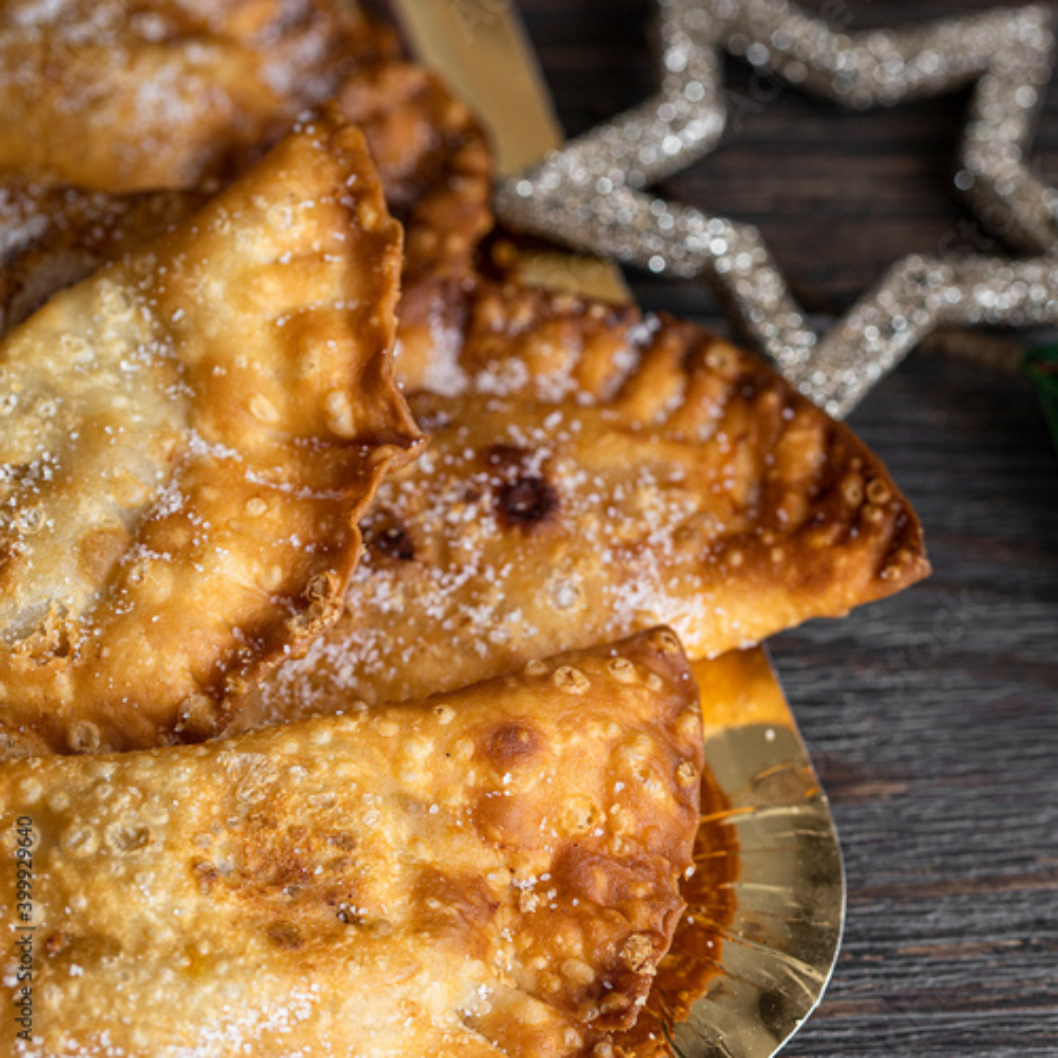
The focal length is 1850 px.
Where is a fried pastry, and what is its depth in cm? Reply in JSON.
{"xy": [599, 508], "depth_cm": 22.2}
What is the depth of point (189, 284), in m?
0.207
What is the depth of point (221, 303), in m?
0.206
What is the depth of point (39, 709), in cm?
20.0
